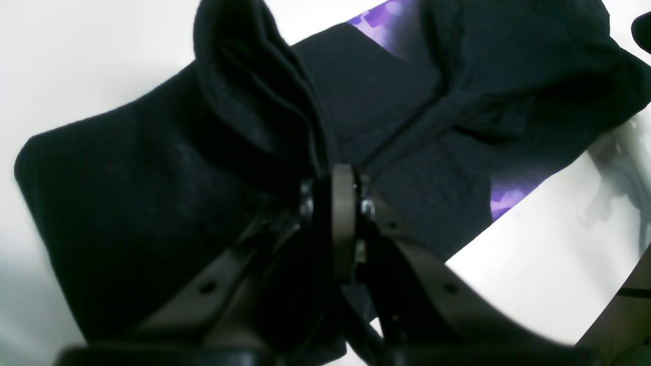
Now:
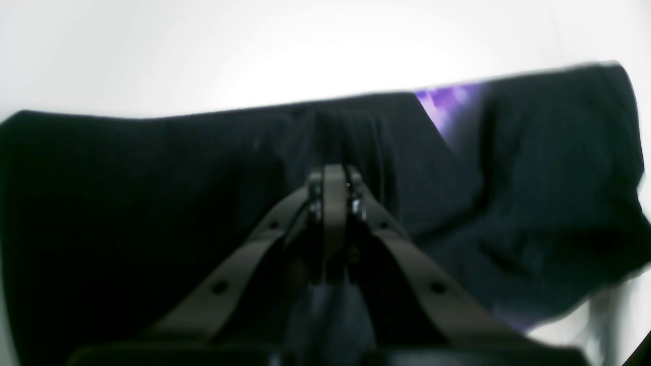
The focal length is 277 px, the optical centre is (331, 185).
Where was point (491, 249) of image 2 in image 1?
[474, 129]
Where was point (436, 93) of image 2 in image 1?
[369, 15]
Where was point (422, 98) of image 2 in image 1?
[358, 24]
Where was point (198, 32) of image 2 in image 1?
[152, 40]
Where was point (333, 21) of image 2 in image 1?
out of view
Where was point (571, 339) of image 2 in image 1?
[594, 189]
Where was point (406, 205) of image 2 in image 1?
[376, 115]
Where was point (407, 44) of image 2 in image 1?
out of view
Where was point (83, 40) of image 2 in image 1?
[72, 80]
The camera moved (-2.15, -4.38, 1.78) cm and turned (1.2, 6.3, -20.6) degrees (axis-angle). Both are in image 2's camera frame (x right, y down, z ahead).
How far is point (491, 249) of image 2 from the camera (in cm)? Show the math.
In image 1: (474, 129)
Lens distortion: small
Corrected for the turn = (474, 129) rotated by (-1.2, -6.3, 20.6) degrees = (446, 183)
Parallax in y = 183 - 249 = -66 px
Pixels from centre = 183 - 185 = -2 px
Depth = (focal length * move down - pixels from centre * move ahead) / parallax = (277 * (-4.38) - (-2) * 1.78) / (-66) = (-1213.26 - (-3.56)) / (-66) = -1209.7 / (-66) = 18.3 cm
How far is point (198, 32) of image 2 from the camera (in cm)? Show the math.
In image 1: (152, 40)
Lens distortion: small
Corrected for the turn = (152, 40) rotated by (-1.2, -6.3, 20.6) degrees = (176, -24)
Parallax in y = -24 - 32 = -56 px
Pixels from centre = -24 - 185 = -209 px
Depth = (focal length * move down - pixels from centre * move ahead) / parallax = (277 * (-4.38) - (-209) * 1.78) / (-56) = (-1213.26 - (-372.02)) / (-56) = -841.24 / (-56) = 15.0 cm
